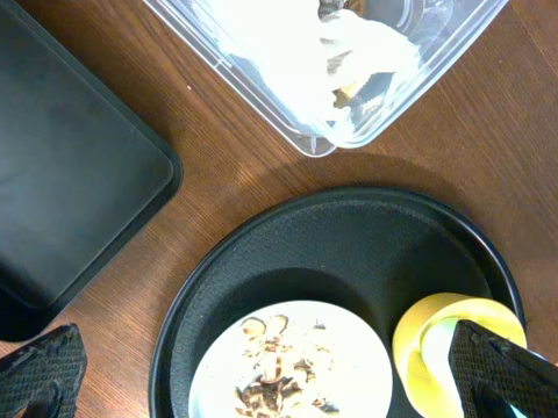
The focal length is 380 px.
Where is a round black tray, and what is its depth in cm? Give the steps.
Position in the image: (364, 249)
Edge pixels: (162, 330), (486, 240)
Span in the image = sqrt((486 - 162)^2 + (330 - 240)^2) = 336 px
Physical span ≈ 30.4 cm
Depth = focal length * physical span / span in the image = 380 * 30.4 / 336 = 34.4 cm
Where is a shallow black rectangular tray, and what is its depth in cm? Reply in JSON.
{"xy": [38, 172], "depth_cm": 29.1}
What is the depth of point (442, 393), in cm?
34.0
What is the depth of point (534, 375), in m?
0.067
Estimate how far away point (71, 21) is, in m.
0.282
